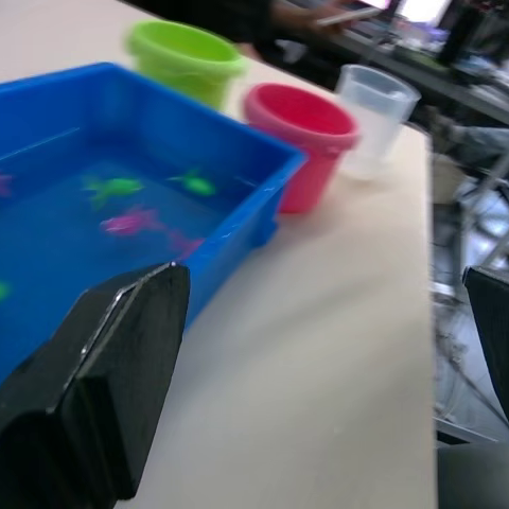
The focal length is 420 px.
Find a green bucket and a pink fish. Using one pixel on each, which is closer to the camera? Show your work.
Green bucket: at (188, 58), depth ≈ 35.9 cm
Pink fish: at (139, 220), depth ≈ 28.5 cm
Compare the depths: 28.5 < 35.9
Closer: pink fish
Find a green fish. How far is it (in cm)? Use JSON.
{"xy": [195, 185], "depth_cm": 34.1}
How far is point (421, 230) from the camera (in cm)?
44.2
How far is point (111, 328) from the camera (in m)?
0.061
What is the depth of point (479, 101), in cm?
109.1
